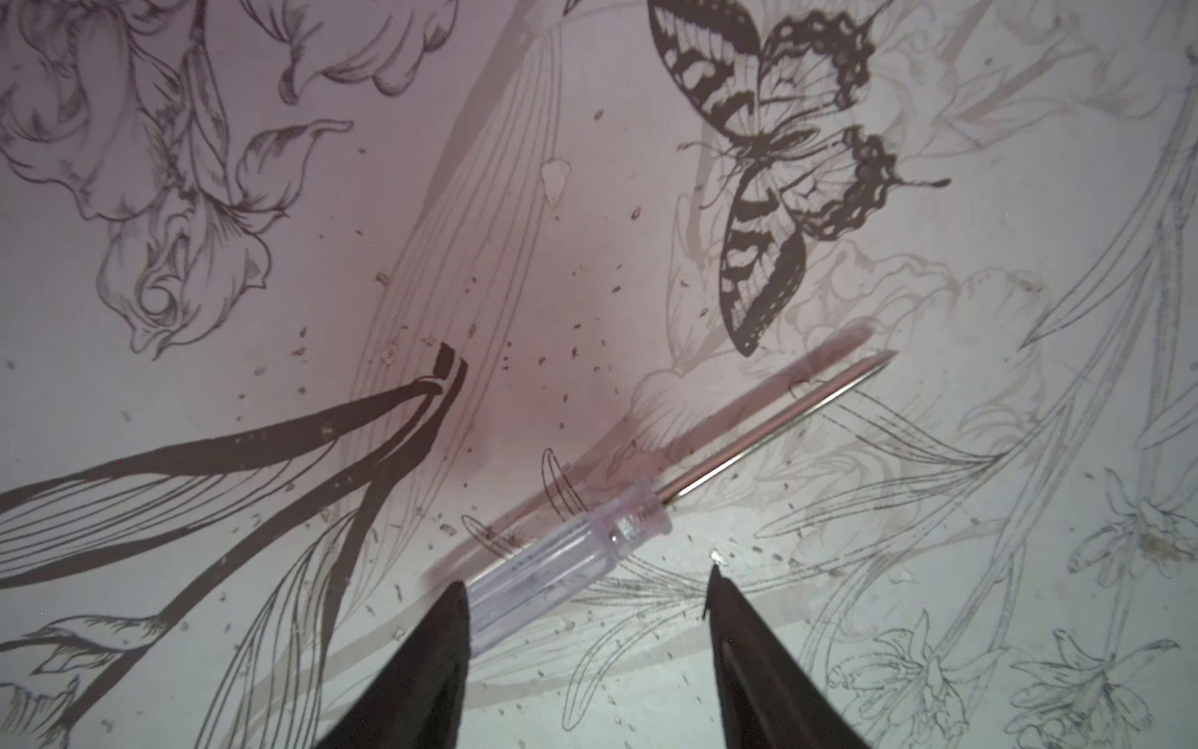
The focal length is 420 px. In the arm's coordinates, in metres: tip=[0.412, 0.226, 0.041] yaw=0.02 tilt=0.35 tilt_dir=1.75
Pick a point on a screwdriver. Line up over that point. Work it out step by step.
Screwdriver: pixel (647, 512)
Going straight down, the gripper lands at: (589, 537)
Error right in the image ≈ 0.017 m
Error up in the image ≈ 0.007 m
Image right, in the arm's axes = (cos(yaw), sin(yaw)) = (cos(0.02), sin(0.02)) = (1.000, 0.020)
Image up, in the arm's axes = (-sin(yaw), cos(yaw)) = (-0.020, 1.000)
Move = error right · image right + error up · image up = 0.017 · (1.000, 0.020) + 0.007 · (-0.020, 1.000) = (0.017, 0.007) m
Target = tip + move = (0.412, 0.226) + (0.017, 0.007) = (0.429, 0.233) m
Distance to move = √(0.017² + 0.007²) = 0.018 m
Lined up to begin with (within 0.02 m)? 0.018 < 0.02, so yes
